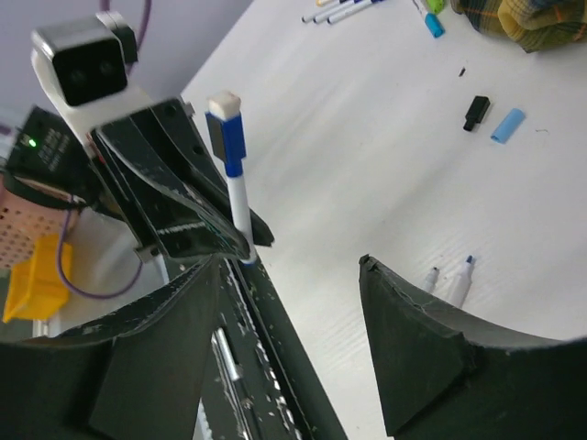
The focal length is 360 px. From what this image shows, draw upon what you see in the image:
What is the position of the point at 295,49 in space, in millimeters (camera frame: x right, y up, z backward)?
(4, 268, -558)

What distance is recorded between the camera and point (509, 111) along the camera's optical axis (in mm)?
327

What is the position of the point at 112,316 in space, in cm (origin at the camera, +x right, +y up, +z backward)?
(-4.4, -2.3, -8.6)

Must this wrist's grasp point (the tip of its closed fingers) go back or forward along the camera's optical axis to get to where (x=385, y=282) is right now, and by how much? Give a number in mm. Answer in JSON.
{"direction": "back", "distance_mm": 39}

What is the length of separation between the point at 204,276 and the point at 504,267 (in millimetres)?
265

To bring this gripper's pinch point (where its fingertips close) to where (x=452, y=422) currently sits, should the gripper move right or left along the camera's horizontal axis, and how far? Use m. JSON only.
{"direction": "right", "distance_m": 0.033}

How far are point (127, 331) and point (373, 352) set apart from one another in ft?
0.270

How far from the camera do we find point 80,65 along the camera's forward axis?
210 millimetres

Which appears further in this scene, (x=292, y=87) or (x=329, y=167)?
(x=292, y=87)

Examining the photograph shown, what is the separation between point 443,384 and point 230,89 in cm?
64.9

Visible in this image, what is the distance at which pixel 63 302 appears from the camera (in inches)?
30.26

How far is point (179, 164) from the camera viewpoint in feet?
0.762

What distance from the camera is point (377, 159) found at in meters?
0.400

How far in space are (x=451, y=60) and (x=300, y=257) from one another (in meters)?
0.272

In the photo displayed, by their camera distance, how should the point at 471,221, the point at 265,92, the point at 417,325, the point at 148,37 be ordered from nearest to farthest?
1. the point at 417,325
2. the point at 471,221
3. the point at 265,92
4. the point at 148,37

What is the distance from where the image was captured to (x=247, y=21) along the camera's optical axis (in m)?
0.685

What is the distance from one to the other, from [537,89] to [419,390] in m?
0.344

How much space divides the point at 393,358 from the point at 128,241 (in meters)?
0.685

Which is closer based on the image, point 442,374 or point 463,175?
point 442,374

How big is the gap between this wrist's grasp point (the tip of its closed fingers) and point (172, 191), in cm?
10.0

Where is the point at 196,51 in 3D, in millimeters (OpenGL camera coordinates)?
(-206, 361, -757)

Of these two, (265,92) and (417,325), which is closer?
(417,325)

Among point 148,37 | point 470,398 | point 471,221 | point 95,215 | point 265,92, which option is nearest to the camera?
point 470,398

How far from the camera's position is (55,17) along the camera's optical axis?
2.037 ft

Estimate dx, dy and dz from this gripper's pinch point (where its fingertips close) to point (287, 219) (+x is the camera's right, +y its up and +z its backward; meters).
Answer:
(-0.006, 0.019, -0.306)

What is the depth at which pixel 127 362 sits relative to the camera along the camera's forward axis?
65 millimetres

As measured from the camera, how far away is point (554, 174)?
28.9 centimetres
